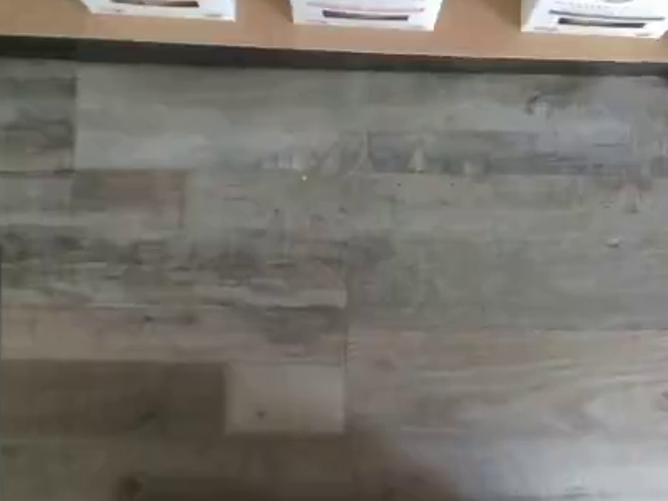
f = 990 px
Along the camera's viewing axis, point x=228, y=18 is 85.4 cm out.
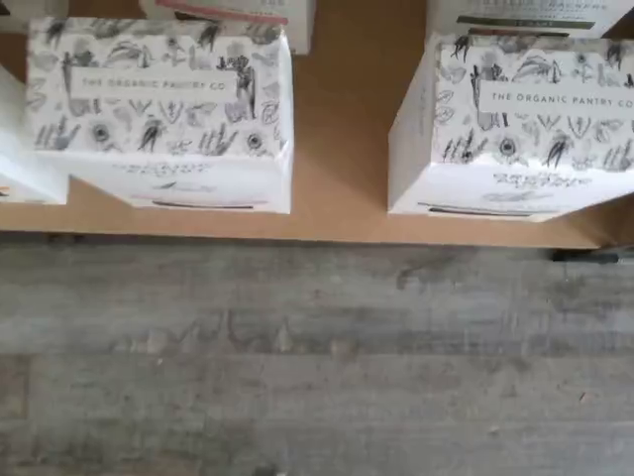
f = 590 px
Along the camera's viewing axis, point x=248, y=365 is 51.6 cm out.
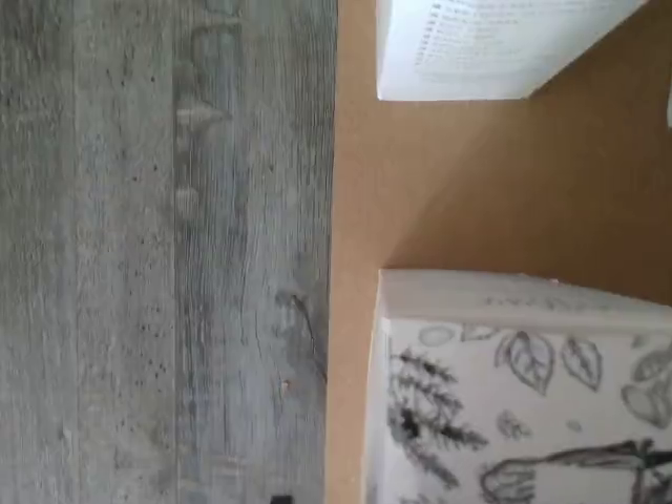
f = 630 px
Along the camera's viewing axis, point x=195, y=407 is 36.5 cm out.
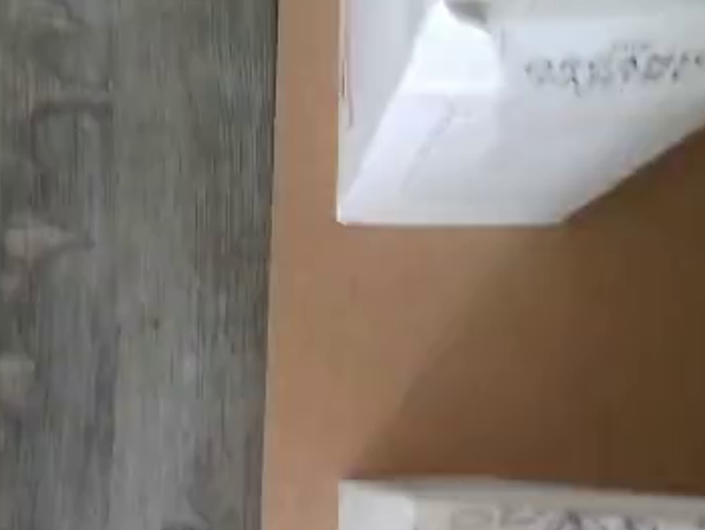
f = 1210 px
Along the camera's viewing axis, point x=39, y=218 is 41.9 cm out.
